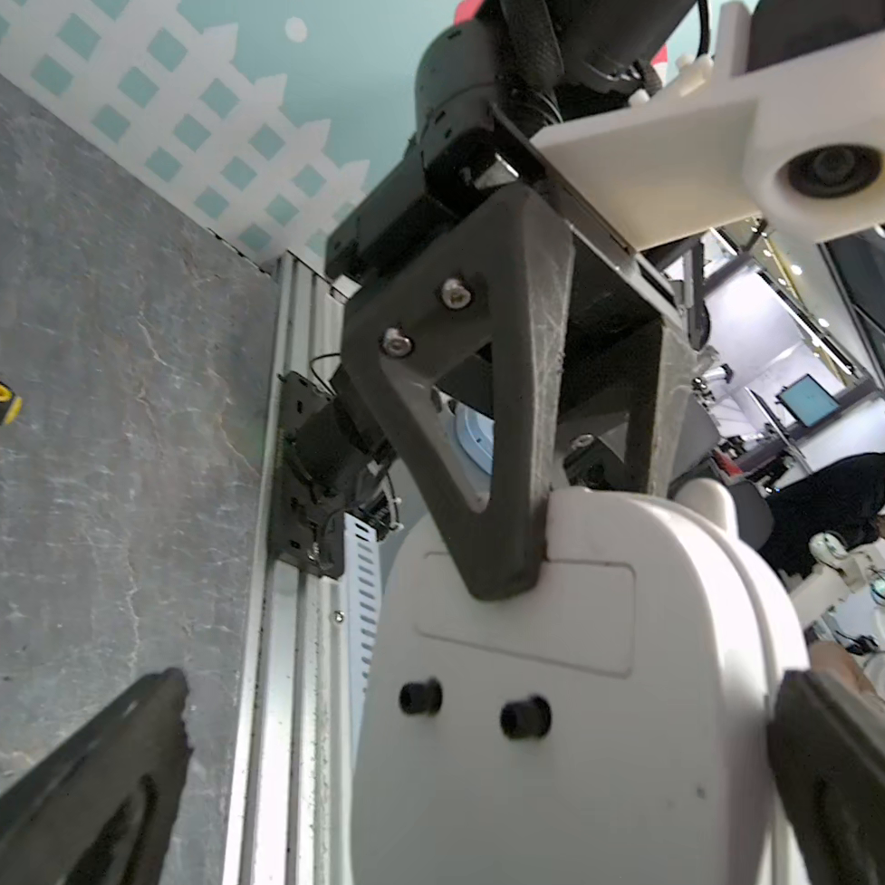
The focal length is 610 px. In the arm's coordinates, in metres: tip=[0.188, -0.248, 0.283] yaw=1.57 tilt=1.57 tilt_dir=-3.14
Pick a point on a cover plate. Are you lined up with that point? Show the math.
Cover plate: at (525, 617)
Spot straight below the gripper: below the picture
Offset right in the picture ≈ 0.011 m
Offset up in the picture ≈ 0.023 m
Picture right, in the arm's axes = (cos(yaw), sin(yaw)) = (cos(1.57), sin(1.57)) = (0.001, 1.000)
Picture up, in the arm's axes = (-sin(yaw), cos(yaw)) = (-1.000, 0.001)
Move = offset right · picture right + offset up · picture up = 0.011 · (0.001, 1.000) + 0.023 · (-1.000, 0.001) = (-0.023, 0.011) m
Target = tip + move = (0.188, -0.248) + (-0.023, 0.011) = (0.165, -0.237) m
Distance to move = √((-0.023)² + 0.011²) = 0.025 m
Lined up (within 0.02 m)? 0.025 ≥ 0.02, so no
